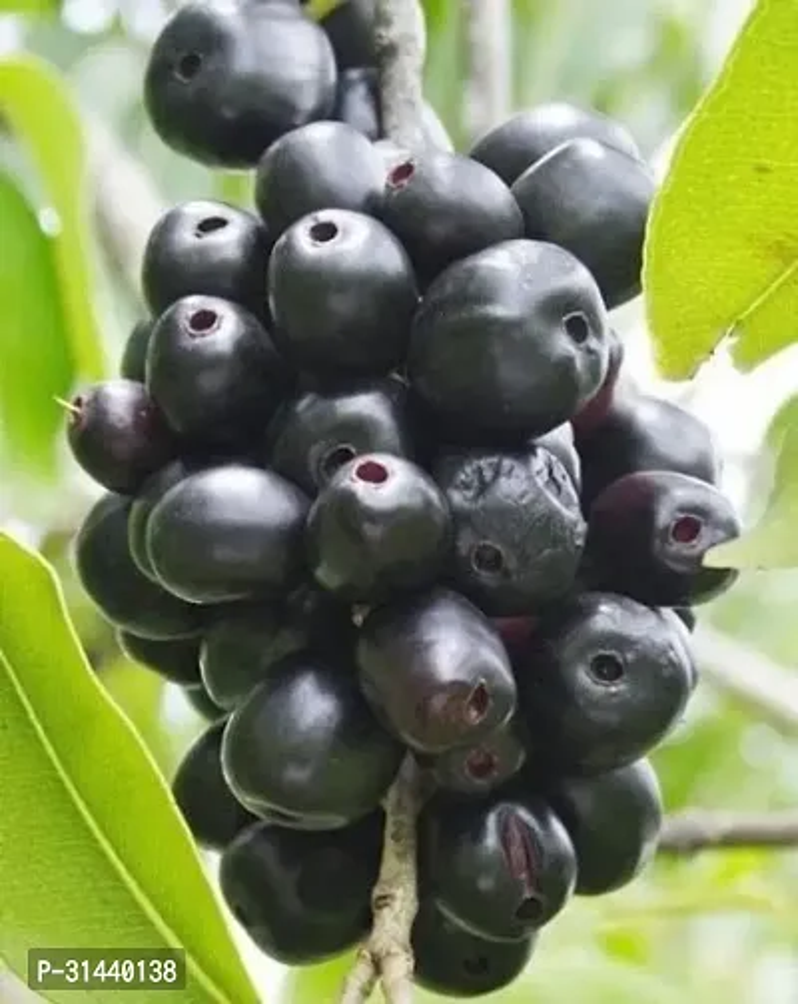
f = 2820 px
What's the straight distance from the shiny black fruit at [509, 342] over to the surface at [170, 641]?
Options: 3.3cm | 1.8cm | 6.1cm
6.1cm
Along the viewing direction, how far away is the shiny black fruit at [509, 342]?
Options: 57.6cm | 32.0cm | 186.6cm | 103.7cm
32.0cm
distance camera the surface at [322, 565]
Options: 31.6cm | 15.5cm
31.6cm
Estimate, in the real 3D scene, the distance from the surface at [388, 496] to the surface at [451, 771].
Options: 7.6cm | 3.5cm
3.5cm
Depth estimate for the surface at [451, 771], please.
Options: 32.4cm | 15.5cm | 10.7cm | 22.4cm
32.4cm
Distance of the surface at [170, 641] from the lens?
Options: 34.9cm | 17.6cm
34.9cm
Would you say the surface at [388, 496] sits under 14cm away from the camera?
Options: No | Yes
No
